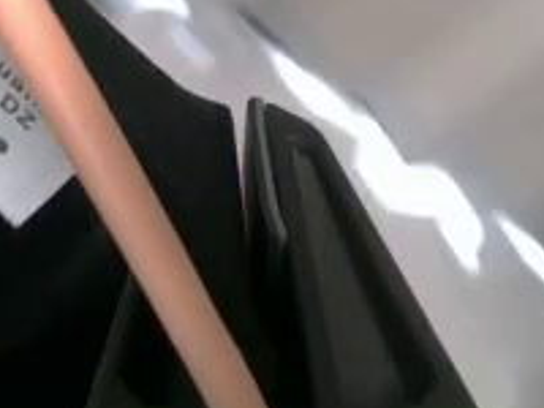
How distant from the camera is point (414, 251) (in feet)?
5.230

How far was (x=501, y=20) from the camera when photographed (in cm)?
130.2

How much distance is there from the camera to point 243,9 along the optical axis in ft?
4.798

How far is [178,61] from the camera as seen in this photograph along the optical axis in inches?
56.95

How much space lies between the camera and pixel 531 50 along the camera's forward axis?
1.318 metres

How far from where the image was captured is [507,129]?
1.453 metres

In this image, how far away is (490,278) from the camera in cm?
164.2

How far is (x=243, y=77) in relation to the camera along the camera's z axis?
4.977 feet

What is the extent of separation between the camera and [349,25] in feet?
4.663
